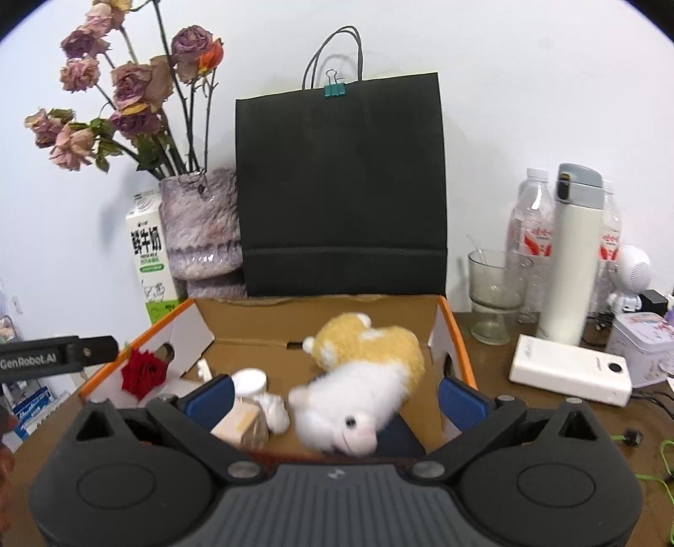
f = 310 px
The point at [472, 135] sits 15 in from the camera.
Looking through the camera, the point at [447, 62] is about 13 in away.
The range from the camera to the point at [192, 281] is 17 in.
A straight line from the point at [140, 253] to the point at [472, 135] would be 22 in long.
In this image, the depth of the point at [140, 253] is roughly 17 in.
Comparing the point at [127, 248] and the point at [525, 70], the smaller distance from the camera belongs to the point at [525, 70].
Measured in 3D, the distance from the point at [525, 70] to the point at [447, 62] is 5 in.
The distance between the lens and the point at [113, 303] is 26 in.
